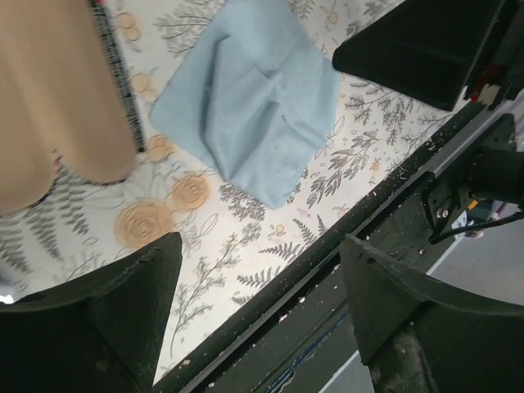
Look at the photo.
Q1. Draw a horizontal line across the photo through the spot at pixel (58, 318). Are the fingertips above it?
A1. yes

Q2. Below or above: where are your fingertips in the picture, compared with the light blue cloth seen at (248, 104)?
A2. below

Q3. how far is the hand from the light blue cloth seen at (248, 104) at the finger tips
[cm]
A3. about 12.5 centimeters

